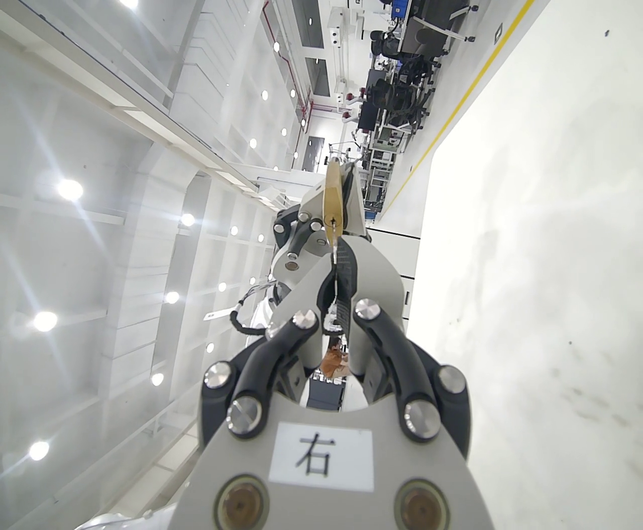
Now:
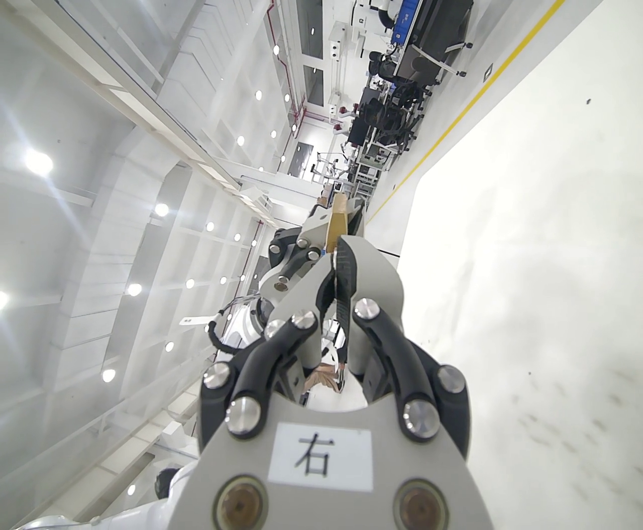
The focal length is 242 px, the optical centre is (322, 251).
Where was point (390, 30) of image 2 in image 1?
[388, 5]
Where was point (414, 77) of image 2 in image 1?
[420, 50]
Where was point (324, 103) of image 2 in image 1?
[330, 93]
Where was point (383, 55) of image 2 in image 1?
[384, 33]
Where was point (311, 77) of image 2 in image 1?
[314, 68]
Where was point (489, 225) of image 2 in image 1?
[507, 187]
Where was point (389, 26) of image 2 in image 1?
[387, 2]
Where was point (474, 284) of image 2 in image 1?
[498, 252]
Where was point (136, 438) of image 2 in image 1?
[188, 436]
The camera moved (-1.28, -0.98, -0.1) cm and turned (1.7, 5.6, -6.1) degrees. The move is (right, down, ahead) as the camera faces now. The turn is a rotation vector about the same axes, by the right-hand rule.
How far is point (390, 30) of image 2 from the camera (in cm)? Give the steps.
Match in image 1: (388, 5)
Lens distortion: too large to triangulate
Depth ≈ 314.0 cm
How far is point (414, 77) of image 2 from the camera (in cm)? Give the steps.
Match in image 1: (420, 50)
Lens distortion: too large to triangulate
Depth ≈ 337.5 cm
